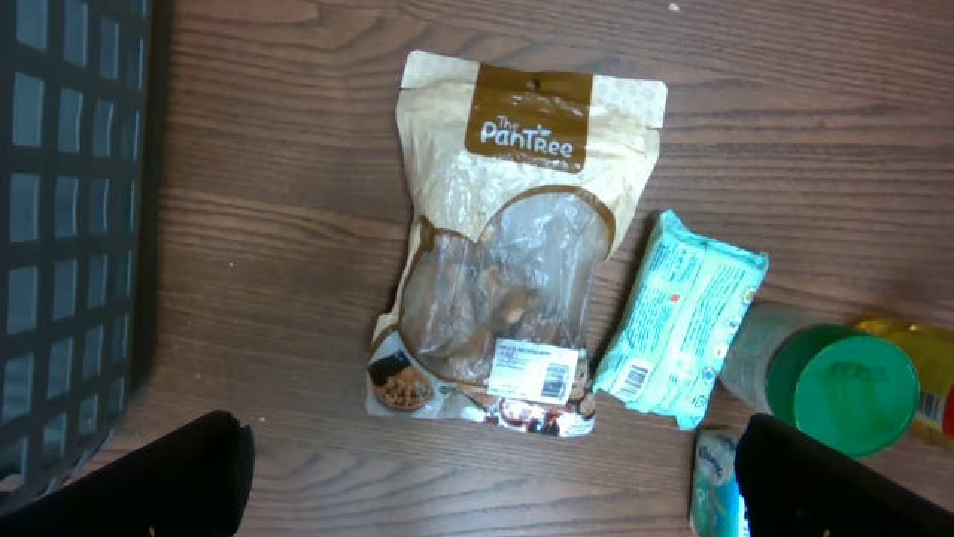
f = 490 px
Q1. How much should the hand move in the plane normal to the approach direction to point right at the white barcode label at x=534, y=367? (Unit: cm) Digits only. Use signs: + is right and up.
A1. (3.3, -10.5)

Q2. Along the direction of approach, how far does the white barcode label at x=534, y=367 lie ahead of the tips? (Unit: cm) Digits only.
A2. 16.0

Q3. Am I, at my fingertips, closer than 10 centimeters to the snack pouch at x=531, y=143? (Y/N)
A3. N

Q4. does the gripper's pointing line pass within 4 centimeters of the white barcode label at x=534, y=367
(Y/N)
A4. N

